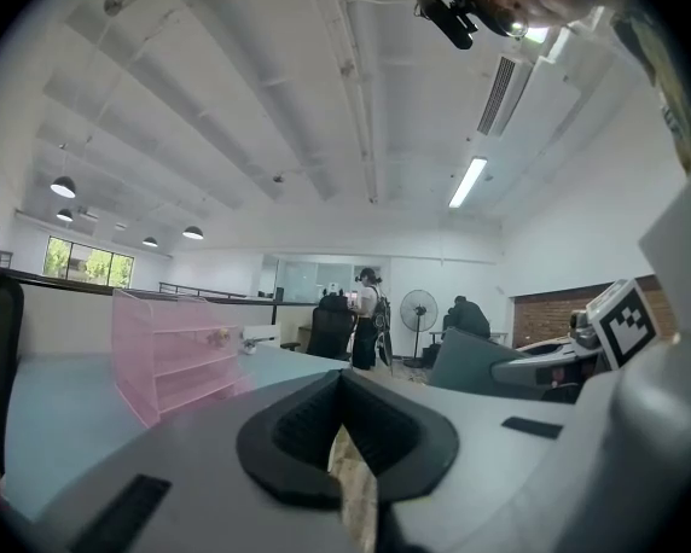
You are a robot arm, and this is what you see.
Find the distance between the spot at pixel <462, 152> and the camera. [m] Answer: 2.198 m
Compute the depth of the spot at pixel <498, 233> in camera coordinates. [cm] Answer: 337.3 cm
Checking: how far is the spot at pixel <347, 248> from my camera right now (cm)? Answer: 394.6 cm
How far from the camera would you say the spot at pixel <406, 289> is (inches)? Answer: 142.7 in
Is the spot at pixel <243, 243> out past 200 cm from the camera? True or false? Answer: true
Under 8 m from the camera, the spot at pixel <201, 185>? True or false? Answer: true
